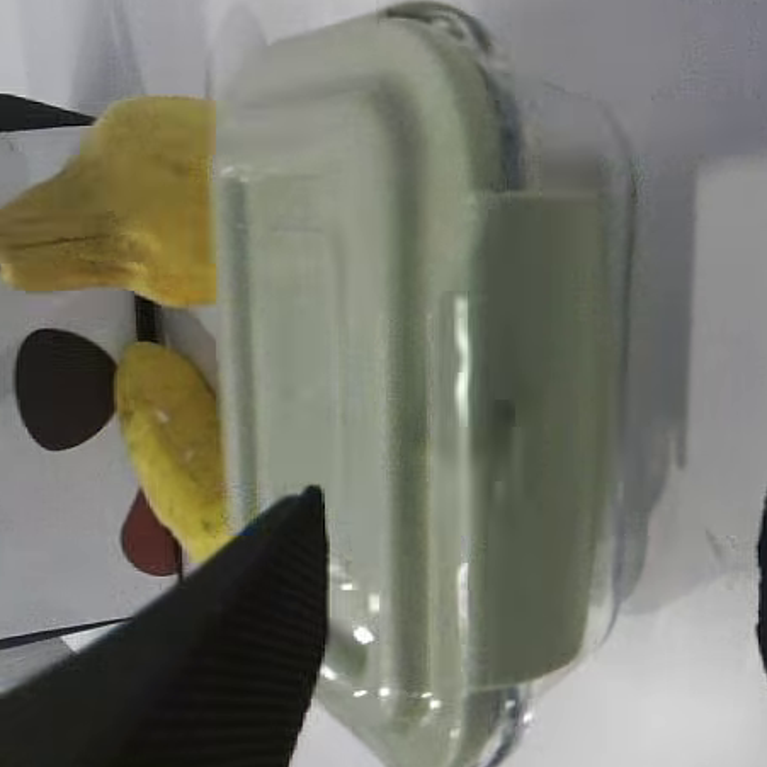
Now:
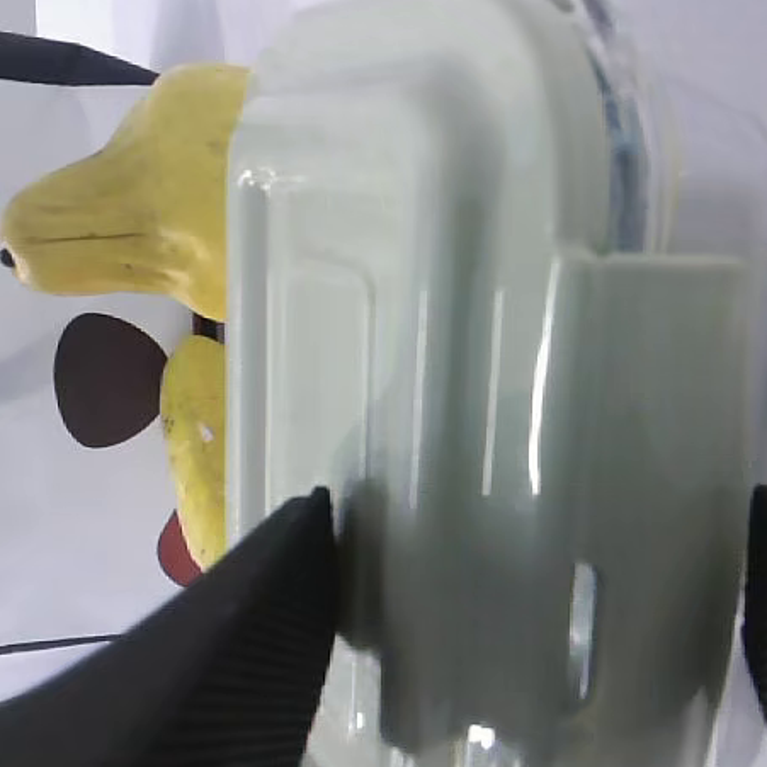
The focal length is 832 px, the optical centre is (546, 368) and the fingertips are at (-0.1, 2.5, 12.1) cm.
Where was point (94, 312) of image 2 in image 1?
[47, 327]
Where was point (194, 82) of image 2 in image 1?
[136, 110]
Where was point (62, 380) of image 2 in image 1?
[21, 391]
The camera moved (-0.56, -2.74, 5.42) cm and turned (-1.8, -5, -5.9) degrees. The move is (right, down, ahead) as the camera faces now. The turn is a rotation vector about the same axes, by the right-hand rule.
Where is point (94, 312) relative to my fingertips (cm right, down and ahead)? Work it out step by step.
Match in image 1: (47, 327)
Lens distortion: small
Without the rotation = (47, 327) rotated by (1.8, 5, 5.9) degrees = (147, 258)
Shift in y = 258 - 312 = -54 px
Pixels from centre = 258 - 368 = -110 px
Depth = (focal length · move down - pixels from centre · move ahead) / shift = (832 · (-2.74) - (-110) · 5.42) / (-54) = (-2279.68 - (-596.2)) / (-54) = -1683.48 / (-54) = 31.2 cm
Right of the camera ≈ -16.8 cm
Down from the camera ≈ -2.1 cm
Offset = (right, down, depth) - fingertips = (-16.8, -2.1, 31.2) - (-0.1, 2.5, 12.1) = (-16.7, -4.6, 19.1) cm
Is that point where the fingertips would close? no
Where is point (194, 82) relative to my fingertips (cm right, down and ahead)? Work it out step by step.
Match in image 1: (136, 110)
Lens distortion: small
Without the rotation = (136, 110) rotated by (1.8, 5, 5.9) degrees = (248, 55)
Shift in x = 248 - 194 = 54 px
Pixels from centre = 248 - 546 = -298 px
Depth = (focal length · move right - pixels from centre · move ahead) / shift = (832 · (-0.56) - (-298) · 5.42) / 54 = (-465.92 - (-1615.16)) / 54 = 1149.24 / 54 = 21.3 cm
Right of the camera = (x - centre x) · depth / focal length = (194 - 546) · 21.3 / 832 = -9.0 cm
Down from the camera = (y - centre y) · depth / focal length = (82 - 368) · 21.3 / 832 = -7.3 cm
Offset = (right, down, depth) - fingertips = (-9.0, -7.3, 21.3) - (-0.1, 2.5, 12.1) = (-8.9, -9.8, 9.2) cm
Is that point where the fingertips would close? no
